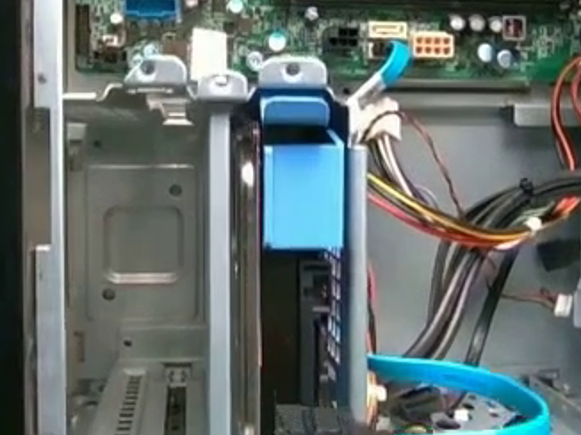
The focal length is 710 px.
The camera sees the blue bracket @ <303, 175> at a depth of 0.18 meters.
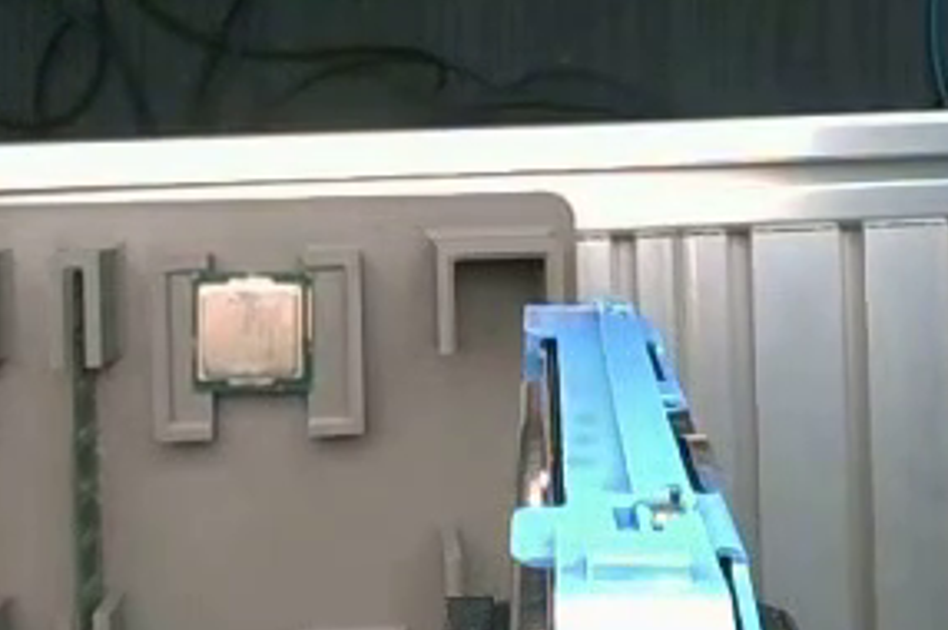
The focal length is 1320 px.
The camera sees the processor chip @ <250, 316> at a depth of 0.41 meters.
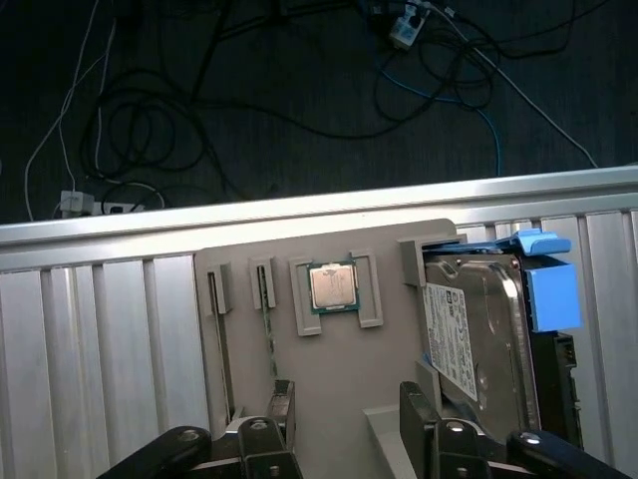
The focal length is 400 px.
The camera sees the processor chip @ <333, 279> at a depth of 0.30 meters.
